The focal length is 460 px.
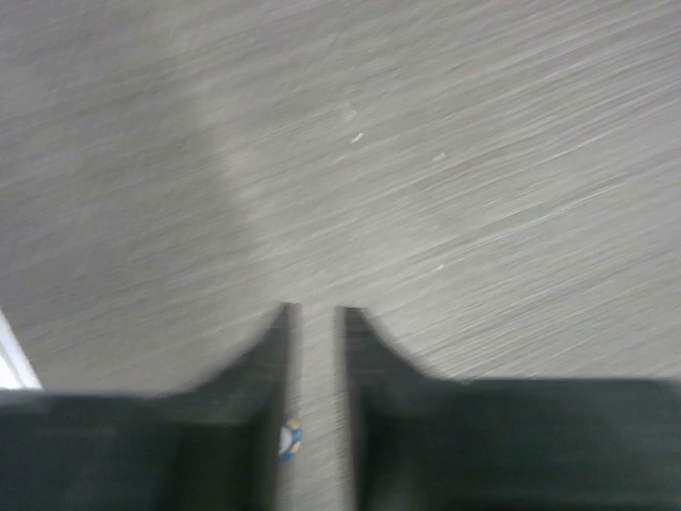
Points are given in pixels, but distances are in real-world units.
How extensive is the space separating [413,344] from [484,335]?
0.172ft

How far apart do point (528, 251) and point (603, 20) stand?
159 mm

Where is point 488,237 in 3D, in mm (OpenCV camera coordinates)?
(101, -12, 316)

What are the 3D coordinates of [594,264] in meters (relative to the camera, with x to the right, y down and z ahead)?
(0.182, 0.007, 0.332)

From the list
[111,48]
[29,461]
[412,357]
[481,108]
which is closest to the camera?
[29,461]

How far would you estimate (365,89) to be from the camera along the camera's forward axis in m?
0.287

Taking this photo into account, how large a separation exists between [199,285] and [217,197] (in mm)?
57

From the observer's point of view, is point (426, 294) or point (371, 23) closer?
point (371, 23)

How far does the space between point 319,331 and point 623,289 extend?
0.225 metres

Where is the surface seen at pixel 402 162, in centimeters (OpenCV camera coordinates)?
(4.0, -6.0, 29.8)

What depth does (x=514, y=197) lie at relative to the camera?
1.030ft

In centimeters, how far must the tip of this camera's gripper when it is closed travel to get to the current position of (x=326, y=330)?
16.4

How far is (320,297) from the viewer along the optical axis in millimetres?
305

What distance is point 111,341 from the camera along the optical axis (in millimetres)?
289

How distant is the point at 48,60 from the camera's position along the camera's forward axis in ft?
0.842

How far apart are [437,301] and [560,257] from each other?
94 mm

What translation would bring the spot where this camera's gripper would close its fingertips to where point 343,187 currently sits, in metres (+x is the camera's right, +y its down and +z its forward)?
(0.008, -0.062, 0.146)

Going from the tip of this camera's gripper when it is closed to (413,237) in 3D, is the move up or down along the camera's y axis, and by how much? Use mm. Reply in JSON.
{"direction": "up", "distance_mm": 30}

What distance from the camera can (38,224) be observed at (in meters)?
0.270

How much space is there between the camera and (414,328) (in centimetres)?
31.9

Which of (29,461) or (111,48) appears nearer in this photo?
(29,461)

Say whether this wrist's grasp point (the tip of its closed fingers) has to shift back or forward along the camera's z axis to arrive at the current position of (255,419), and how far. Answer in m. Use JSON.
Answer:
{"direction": "back", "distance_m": 0.108}

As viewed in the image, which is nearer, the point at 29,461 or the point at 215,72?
the point at 29,461

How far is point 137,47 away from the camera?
0.263 meters

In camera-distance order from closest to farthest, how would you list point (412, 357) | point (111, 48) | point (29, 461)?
1. point (29, 461)
2. point (111, 48)
3. point (412, 357)

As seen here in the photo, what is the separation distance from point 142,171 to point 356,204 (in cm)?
13.4

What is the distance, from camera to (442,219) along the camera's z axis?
1.013 feet
